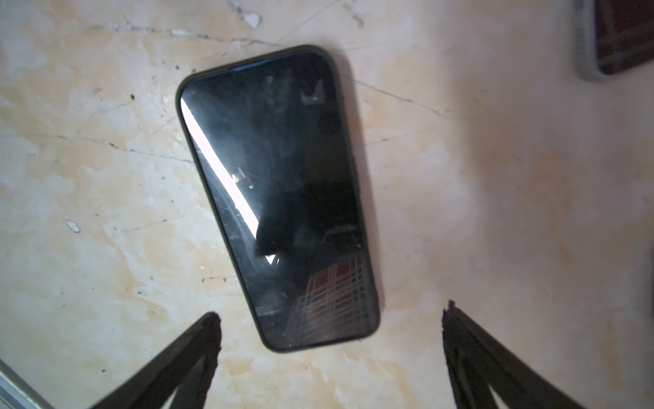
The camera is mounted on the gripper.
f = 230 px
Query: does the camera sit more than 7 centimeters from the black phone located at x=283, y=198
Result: yes
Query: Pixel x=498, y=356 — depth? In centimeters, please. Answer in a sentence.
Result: The camera sees pixel x=498, y=356 at a depth of 6.9 centimeters.
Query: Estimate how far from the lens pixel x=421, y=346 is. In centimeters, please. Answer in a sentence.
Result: In camera coordinates, pixel x=421, y=346 has a depth of 15.3 centimeters.
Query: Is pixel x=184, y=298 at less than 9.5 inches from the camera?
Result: yes
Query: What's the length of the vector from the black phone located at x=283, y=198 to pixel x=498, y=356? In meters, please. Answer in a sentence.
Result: The segment joining the black phone located at x=283, y=198 and pixel x=498, y=356 has a length of 0.100 meters.
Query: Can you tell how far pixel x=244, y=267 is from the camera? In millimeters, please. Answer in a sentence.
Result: Relative to the camera, pixel x=244, y=267 sits at a depth of 127 millimeters.
